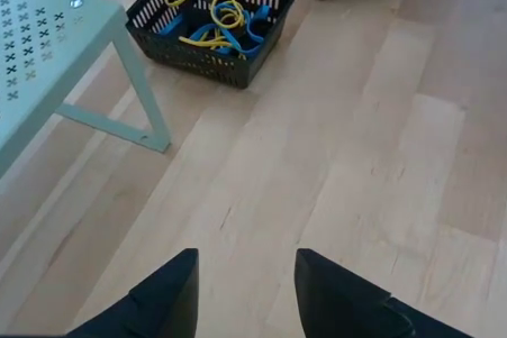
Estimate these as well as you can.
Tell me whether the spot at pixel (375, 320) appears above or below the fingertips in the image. Below.
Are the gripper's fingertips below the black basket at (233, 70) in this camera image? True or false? True.
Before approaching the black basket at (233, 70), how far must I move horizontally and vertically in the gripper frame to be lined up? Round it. Right 0.01 m, up 0.06 m.
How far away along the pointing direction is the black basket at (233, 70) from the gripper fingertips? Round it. 0.29 m.
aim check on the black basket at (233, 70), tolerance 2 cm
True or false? False.
